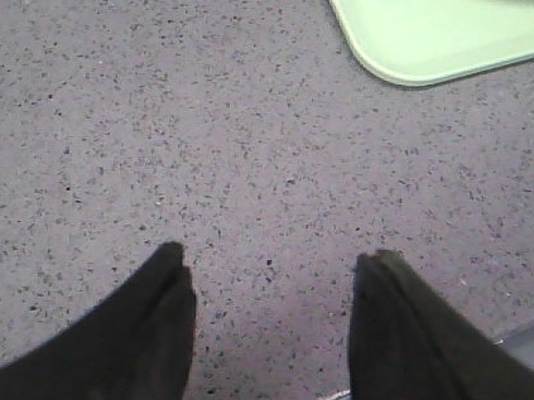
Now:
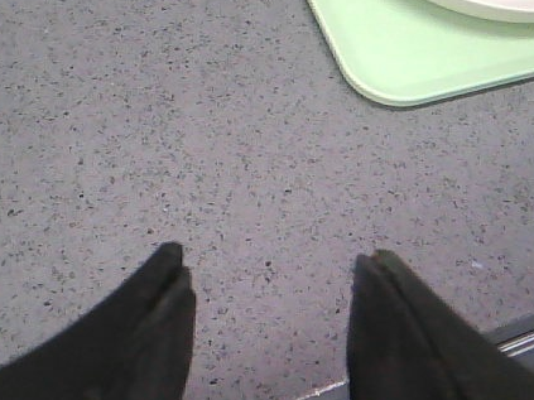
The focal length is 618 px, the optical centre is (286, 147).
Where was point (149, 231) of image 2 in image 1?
[141, 228]
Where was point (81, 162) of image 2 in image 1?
[67, 151]
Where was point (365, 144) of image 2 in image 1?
[374, 128]
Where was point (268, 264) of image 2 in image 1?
[269, 262]
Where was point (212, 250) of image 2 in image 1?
[209, 248]
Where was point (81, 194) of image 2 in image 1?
[67, 187]
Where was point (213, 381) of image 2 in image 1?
[212, 391]
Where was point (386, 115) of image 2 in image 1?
[398, 95]
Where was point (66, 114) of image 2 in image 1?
[50, 96]
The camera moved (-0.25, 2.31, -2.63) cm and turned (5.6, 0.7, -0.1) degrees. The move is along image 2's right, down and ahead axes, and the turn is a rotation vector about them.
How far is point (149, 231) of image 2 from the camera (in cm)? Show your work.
In image 1: (141, 228)
Lens distortion: small
With the camera's turn undone = (141, 228) rotated by (-5.6, -0.7, 0.1) degrees = (130, 291)
Shift in y = 291 - 231 = 60 px
Pixels from centre = 291 - 147 = 144 px
Depth = (focal length * move down - pixels from centre * move ahead) / shift = (618 * 2.31 - 144 * (-2.63)) / 60 = (1427.58 - (-378.72)) / 60 = 1806.3 / 60 = 30.1 cm
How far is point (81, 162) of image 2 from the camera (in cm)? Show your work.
In image 1: (67, 151)
Lens distortion: small
With the camera's turn undone = (67, 151) rotated by (-5.6, -0.7, 0.1) degrees = (57, 211)
Shift in y = 211 - 162 = 49 px
Pixels from centre = 211 - 147 = 64 px
Depth = (focal length * move down - pixels from centre * move ahead) / shift = (618 * 2.31 - 64 * (-2.63)) / 49 = (1427.58 - (-168.32)) / 49 = 1595.9 / 49 = 32.6 cm
